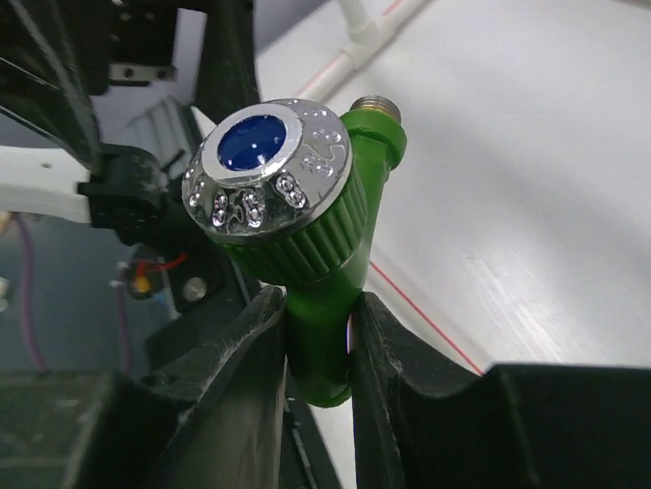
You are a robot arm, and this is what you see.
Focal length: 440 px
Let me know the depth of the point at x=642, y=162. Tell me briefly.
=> It's about 14.2 in away.
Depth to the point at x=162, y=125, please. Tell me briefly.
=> The point at x=162, y=125 sits about 27.2 in away.
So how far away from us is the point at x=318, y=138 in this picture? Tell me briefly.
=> 3.7 in from the camera.
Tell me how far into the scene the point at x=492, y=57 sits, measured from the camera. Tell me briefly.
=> Roughly 18.5 in.
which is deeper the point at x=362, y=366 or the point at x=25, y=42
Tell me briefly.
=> The farther one is the point at x=25, y=42.
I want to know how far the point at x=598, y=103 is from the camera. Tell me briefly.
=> About 15.7 in from the camera.
